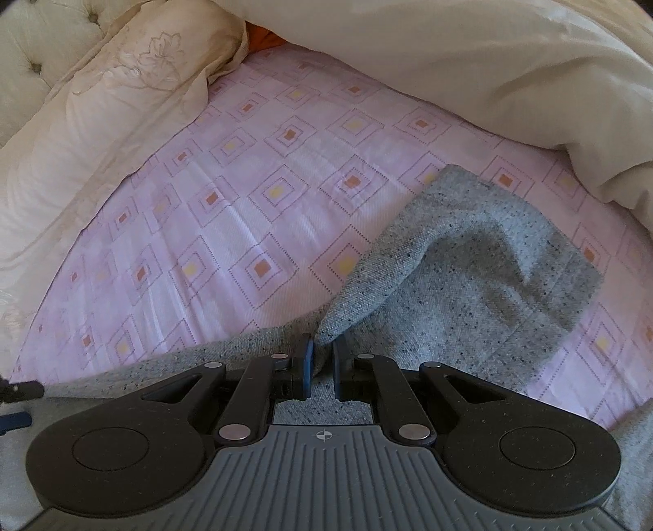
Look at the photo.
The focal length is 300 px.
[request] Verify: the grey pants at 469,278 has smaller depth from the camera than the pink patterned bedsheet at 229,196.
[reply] Yes
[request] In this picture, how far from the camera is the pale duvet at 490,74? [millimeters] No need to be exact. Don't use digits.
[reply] One hundred sixty-two millimetres
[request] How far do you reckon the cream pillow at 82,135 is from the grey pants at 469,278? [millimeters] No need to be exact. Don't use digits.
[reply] Three hundred eighty-nine millimetres
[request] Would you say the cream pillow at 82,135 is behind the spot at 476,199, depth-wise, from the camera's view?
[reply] Yes
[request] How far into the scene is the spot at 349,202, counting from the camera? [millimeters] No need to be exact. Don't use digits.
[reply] One hundred ninety-three millimetres
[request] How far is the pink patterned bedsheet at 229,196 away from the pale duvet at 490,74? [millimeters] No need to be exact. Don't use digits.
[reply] Two hundred seventeen millimetres
